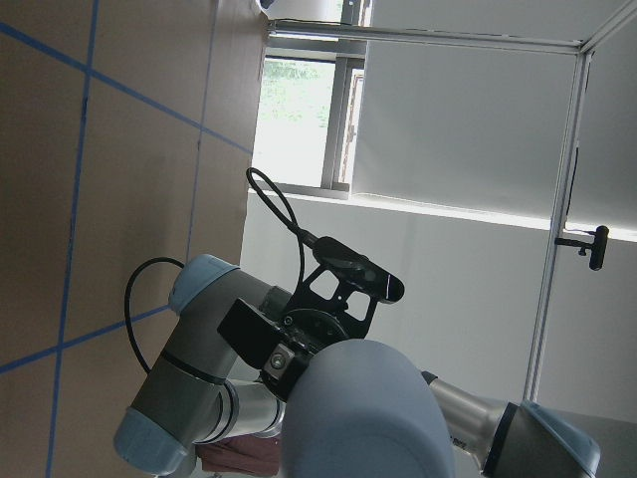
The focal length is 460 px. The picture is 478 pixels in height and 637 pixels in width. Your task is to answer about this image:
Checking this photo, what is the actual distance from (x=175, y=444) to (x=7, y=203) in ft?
1.143

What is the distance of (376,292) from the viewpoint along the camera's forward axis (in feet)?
1.343

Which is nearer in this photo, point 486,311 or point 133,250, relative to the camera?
point 133,250

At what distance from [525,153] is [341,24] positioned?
1.502 m

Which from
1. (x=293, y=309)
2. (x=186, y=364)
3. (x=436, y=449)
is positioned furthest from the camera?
(x=186, y=364)

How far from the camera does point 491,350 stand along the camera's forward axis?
2490mm

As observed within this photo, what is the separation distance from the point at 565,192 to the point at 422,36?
2.004 ft

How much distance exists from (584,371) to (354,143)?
1.770 metres

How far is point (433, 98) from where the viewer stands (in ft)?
8.222

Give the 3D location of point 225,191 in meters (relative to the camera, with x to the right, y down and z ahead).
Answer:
(-0.254, -0.135, 1.263)

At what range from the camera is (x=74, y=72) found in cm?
62.8

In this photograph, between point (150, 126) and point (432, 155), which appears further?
point (432, 155)

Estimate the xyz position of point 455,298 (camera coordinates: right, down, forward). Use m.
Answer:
(0.740, 0.310, 2.498)

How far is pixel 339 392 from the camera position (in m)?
0.224

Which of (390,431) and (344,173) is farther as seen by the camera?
(344,173)

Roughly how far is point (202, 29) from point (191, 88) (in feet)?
0.436

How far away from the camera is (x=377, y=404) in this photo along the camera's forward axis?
215mm

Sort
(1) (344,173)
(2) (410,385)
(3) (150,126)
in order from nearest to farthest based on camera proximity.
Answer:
(2) (410,385)
(3) (150,126)
(1) (344,173)

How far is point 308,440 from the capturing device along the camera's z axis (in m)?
0.215

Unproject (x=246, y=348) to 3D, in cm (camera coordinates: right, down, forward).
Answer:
(-4.7, 7.0, 30.2)

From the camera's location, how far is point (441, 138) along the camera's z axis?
2517 millimetres

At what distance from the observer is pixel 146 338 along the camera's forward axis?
941mm

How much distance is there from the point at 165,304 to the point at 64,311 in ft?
1.097
